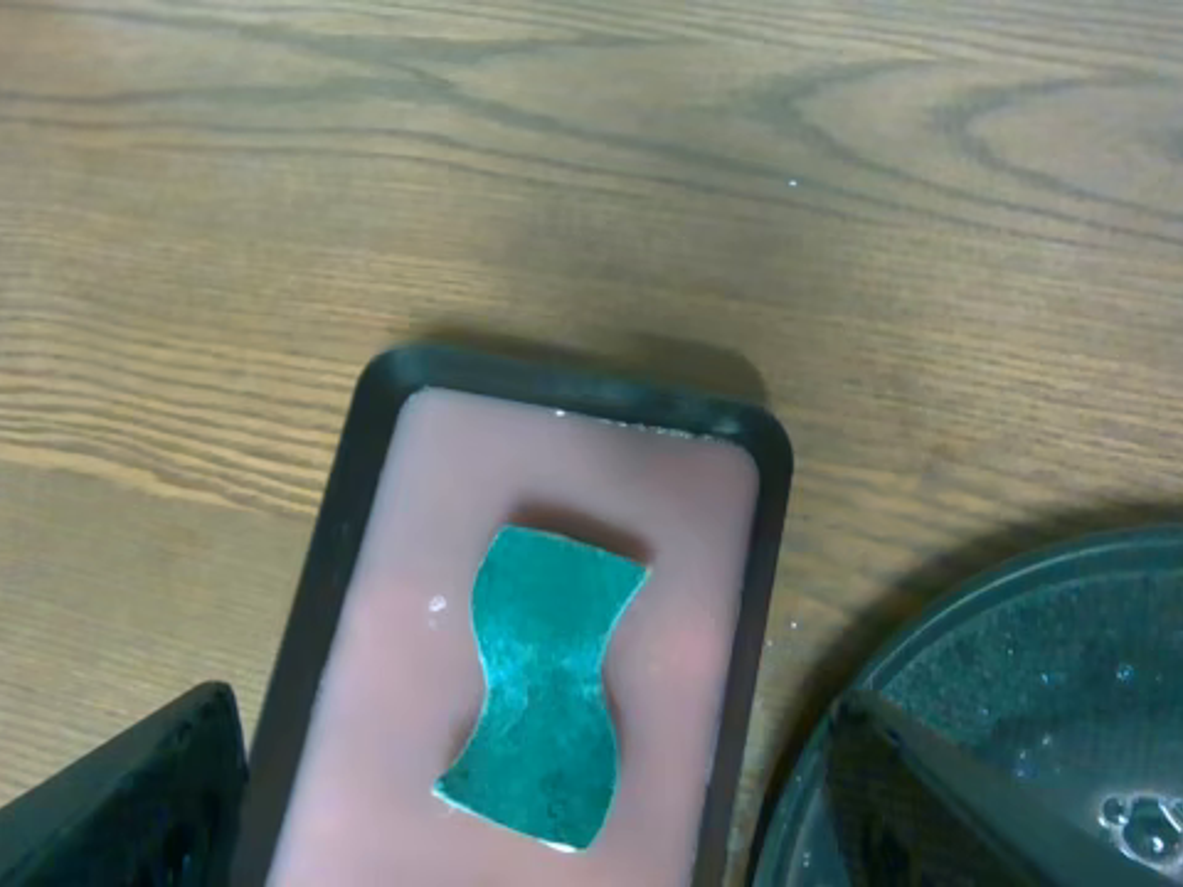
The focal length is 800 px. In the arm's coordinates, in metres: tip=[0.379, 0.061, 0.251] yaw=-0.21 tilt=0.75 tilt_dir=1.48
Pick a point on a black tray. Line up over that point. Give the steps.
Black tray: pixel (420, 368)
Where the gripper would land: (595, 697)
Error right in the picture ~ -0.082 m
Error up in the picture ~ 0.148 m
Picture right, in the arm's axes = (cos(yaw), sin(yaw)) = (cos(-0.21), sin(-0.21)) = (0.978, -0.208)
Picture up, in the arm's axes = (-sin(yaw), cos(yaw)) = (0.208, 0.978)
Move = error right * picture right + error up * picture up = -0.082 * (0.978, -0.208) + 0.148 * (0.208, 0.978) = (-0.049, 0.162) m
Goal = tip + move = (0.379, 0.061) + (-0.049, 0.162) = (0.330, 0.223) m
Distance to move = sqrt((-0.049)**2 + 0.162**2) = 0.169 m
Lined up already (within 0.02 m)? 0.169 >= 0.02, so no
